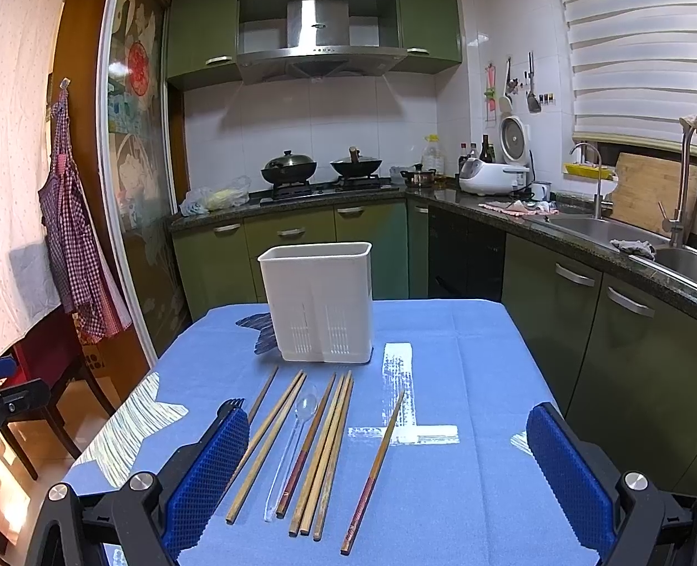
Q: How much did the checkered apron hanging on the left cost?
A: I can't tell what the apron cost from this photo.
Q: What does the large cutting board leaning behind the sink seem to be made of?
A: The cutting board seems to be made of wood.
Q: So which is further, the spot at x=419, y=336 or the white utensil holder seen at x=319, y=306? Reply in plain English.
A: Of the spot at x=419, y=336 and the white utensil holder seen at x=319, y=306, the one sitting further away is the spot at x=419, y=336.
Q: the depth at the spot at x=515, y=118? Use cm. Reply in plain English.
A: Looking through the camera, the spot at x=515, y=118 is about 140.7 centimeters away.
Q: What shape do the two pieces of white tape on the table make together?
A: The two pieces of white tape make roughly an upside-down T shape.
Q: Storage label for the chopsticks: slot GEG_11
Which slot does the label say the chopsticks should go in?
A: The label says the chopsticks should go in slot GEG_11.
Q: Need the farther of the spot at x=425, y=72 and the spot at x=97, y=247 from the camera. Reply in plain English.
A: In this photo, of the spot at x=425, y=72 and the spot at x=97, y=247, the more distant one is the spot at x=425, y=72.
